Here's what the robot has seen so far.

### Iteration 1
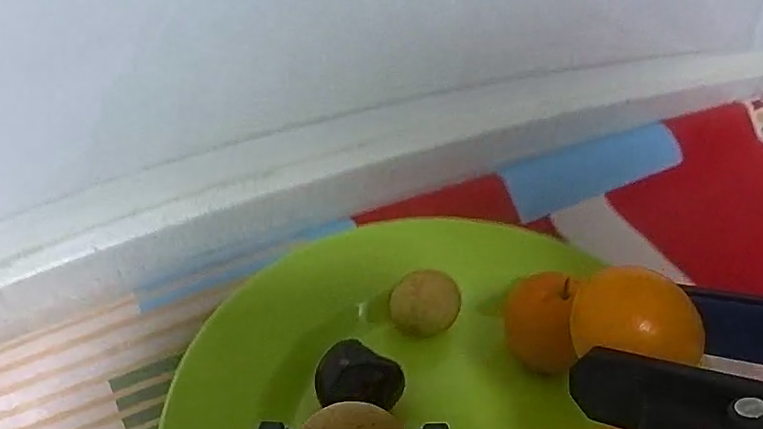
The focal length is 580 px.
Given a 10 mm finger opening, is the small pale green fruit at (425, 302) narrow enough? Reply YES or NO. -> NO
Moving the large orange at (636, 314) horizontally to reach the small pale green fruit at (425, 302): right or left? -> left
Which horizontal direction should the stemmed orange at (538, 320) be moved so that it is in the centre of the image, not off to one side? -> left
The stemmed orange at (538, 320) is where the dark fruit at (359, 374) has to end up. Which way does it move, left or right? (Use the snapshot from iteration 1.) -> right

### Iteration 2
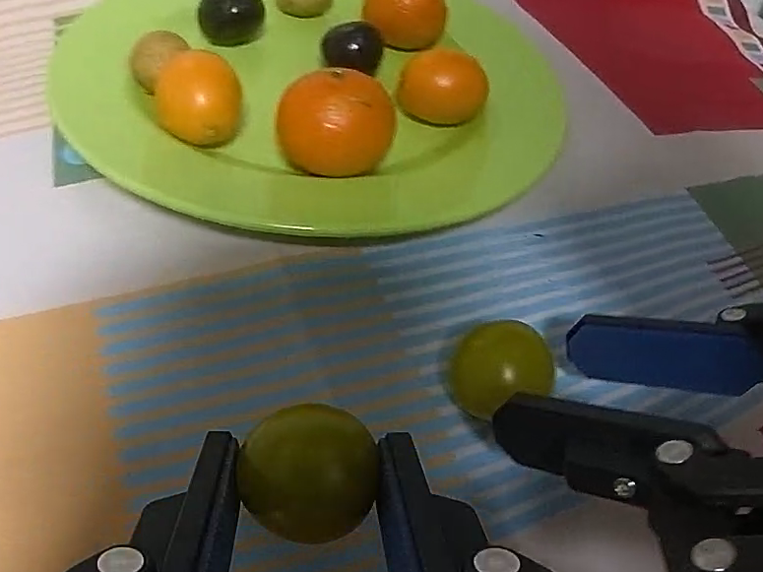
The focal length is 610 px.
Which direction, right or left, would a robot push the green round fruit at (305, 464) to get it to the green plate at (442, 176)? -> right
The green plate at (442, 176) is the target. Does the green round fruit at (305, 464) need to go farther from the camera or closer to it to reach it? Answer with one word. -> farther
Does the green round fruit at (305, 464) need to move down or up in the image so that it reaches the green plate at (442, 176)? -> up
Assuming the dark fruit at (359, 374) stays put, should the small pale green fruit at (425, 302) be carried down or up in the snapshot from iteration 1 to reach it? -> down
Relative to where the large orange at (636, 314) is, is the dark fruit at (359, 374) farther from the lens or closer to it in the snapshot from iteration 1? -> farther
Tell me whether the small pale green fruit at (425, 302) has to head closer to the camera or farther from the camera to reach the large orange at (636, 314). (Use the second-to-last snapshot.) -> closer
